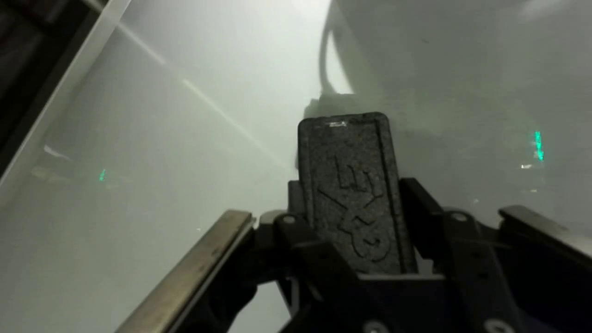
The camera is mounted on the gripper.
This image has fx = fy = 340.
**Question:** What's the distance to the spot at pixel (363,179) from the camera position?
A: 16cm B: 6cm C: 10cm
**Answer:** A

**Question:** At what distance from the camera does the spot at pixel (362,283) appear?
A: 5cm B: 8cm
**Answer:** B

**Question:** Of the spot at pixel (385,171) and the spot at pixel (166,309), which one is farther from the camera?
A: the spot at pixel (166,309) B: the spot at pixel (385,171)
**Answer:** B

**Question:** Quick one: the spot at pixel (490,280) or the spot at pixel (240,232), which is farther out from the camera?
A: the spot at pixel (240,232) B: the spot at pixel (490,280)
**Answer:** A

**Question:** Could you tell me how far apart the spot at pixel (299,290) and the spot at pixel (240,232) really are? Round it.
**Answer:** 3cm

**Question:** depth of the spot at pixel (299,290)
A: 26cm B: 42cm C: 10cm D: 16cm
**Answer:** C

